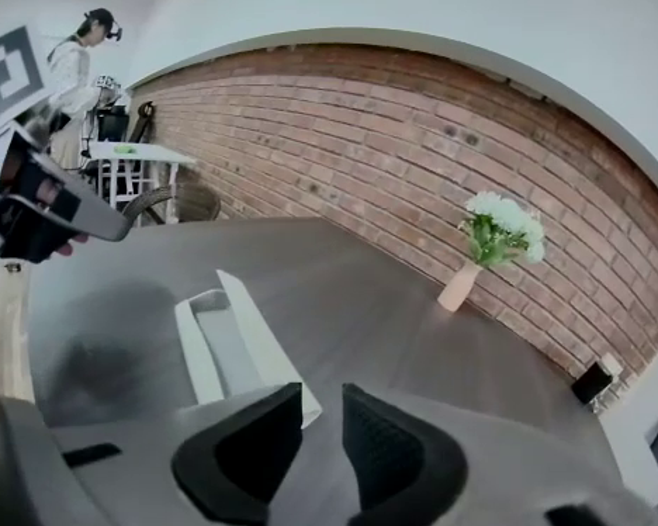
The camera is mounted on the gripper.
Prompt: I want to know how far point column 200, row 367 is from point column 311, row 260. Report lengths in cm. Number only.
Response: 31.3

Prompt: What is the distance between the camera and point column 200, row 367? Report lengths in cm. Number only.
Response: 14.6

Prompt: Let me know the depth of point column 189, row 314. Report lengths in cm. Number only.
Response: 18.6

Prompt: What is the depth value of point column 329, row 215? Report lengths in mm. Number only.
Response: 808

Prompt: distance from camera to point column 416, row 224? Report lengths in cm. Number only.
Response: 65.6

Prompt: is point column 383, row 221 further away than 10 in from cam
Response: Yes.

